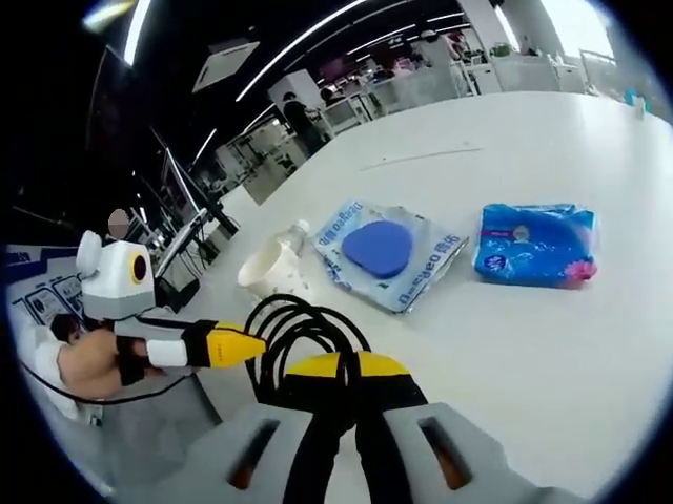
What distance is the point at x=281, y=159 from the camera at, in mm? Approximately 4145mm
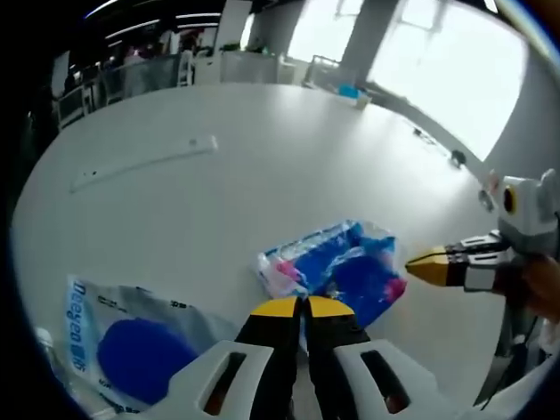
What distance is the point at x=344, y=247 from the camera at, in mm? Approximately 173mm
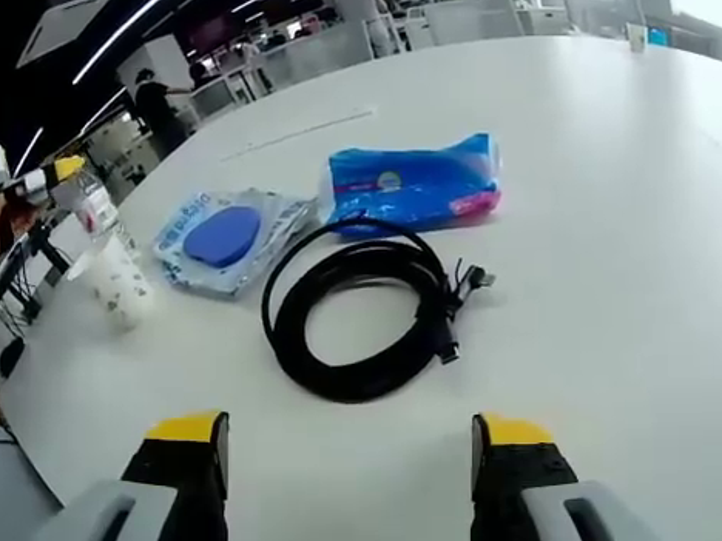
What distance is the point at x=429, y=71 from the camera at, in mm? Approximately 566mm
